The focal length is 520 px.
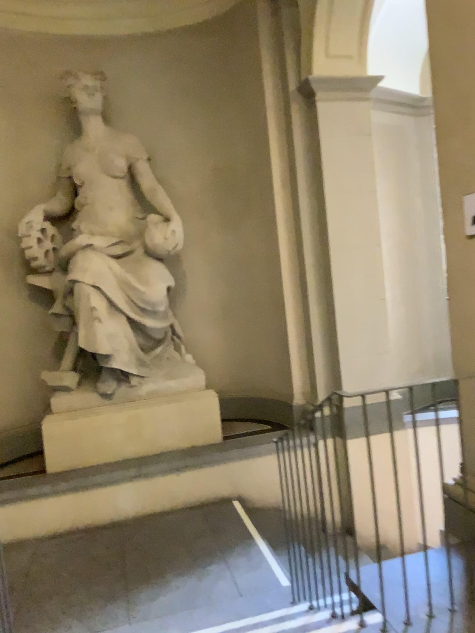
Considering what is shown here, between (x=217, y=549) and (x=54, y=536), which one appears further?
(x=54, y=536)

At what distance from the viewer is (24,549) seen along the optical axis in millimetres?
4211

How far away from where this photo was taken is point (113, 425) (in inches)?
184

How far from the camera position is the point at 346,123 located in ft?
15.8

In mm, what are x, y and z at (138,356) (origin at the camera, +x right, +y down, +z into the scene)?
(-918, 381, 4820)

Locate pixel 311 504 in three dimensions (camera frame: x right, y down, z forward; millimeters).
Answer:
(363, 940, 2596)

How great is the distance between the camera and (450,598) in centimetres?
230

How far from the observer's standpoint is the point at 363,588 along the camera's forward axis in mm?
2447

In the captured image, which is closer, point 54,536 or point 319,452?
point 319,452

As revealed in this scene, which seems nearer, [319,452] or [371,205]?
[319,452]

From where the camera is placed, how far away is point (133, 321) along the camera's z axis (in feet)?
15.6

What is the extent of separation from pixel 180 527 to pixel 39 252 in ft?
8.72

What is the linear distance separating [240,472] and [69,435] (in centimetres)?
155

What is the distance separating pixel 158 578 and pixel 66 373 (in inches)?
77.2

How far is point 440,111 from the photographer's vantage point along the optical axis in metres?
2.75

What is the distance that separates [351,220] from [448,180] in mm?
2108

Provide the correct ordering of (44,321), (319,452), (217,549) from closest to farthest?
1. (319,452)
2. (217,549)
3. (44,321)

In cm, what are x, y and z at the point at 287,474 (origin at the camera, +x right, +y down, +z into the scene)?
(28, 93, 305)

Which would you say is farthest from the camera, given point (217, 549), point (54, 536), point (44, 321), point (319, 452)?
point (44, 321)

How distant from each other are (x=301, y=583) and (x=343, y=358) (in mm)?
2262

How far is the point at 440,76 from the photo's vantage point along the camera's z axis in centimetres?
272

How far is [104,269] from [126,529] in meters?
2.20

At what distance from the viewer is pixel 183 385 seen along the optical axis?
4.92 meters
